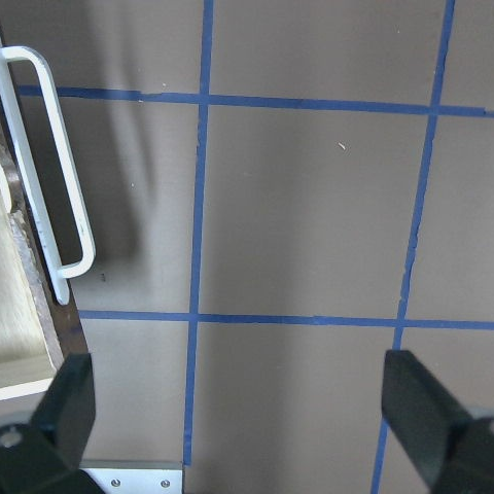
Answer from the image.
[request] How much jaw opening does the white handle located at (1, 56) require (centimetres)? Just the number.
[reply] 3.6
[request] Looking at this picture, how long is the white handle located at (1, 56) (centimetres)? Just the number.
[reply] 16.3
